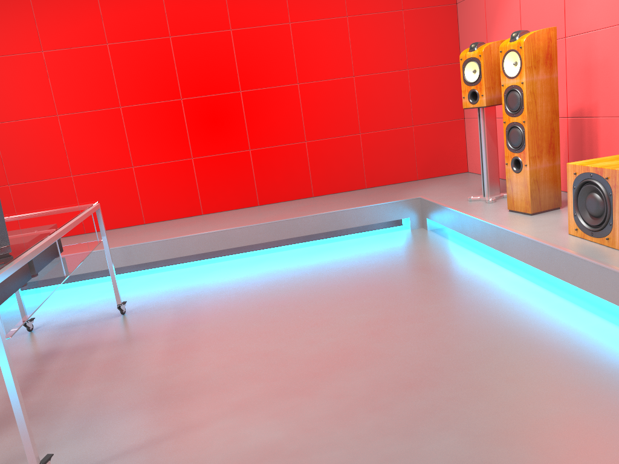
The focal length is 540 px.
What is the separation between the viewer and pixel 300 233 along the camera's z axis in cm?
408

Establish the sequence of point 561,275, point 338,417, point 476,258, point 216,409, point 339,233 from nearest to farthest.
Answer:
1. point 338,417
2. point 216,409
3. point 561,275
4. point 476,258
5. point 339,233

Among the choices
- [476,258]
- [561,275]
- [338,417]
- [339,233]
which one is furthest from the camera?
[339,233]

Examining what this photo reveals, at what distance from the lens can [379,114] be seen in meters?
4.81

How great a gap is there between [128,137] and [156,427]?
312 centimetres

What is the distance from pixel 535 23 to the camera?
3.67 metres

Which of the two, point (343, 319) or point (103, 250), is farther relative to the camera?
point (103, 250)

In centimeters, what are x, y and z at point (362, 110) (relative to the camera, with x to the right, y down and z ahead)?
(47, -108, 477)

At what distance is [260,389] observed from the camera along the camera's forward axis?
209 centimetres

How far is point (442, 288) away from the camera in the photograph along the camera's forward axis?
2.89 meters

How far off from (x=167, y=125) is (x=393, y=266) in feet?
7.72

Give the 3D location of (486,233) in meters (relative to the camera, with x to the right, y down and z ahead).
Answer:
(1.05, 0.01, 3.19)

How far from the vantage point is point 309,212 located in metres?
4.18

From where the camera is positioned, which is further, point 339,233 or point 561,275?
point 339,233

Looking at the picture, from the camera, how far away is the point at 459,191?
417 centimetres

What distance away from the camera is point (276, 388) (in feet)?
6.83

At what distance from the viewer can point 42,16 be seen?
13.8 feet

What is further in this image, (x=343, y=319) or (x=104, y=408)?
(x=343, y=319)

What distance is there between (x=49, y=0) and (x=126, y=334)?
290 cm

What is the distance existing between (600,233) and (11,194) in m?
4.28

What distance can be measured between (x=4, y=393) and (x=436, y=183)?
3.55 m

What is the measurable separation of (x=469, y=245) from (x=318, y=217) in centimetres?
114

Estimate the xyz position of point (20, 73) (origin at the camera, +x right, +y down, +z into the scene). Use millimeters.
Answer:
(-2294, -1258, 4251)
